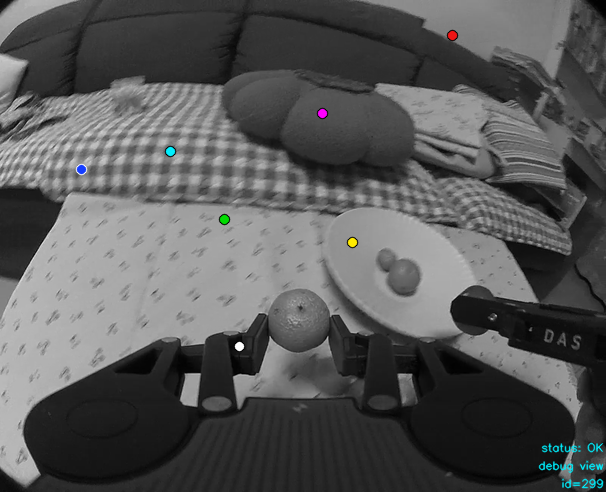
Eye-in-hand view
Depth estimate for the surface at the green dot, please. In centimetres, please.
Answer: The depth of the surface at the green dot is 36.7 cm.
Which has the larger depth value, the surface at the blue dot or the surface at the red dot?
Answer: Comparing the surface at the red dot and the surface at the blue dot, the more distant object is the surface at the red dot.
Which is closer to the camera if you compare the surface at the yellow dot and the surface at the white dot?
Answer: Out of the surface at the yellow dot and the surface at the white dot, closest to the camera is the surface at the white dot.
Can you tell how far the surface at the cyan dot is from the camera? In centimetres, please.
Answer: The image puts the surface at the cyan dot at a depth of 36.1 cm.
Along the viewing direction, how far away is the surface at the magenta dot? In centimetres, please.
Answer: The image puts the surface at the magenta dot at a depth of 35.9 cm.
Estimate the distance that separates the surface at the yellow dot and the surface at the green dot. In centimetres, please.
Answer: The surface at the green dot lies at a distance from the surface at the yellow dot of about 17.0 cm.
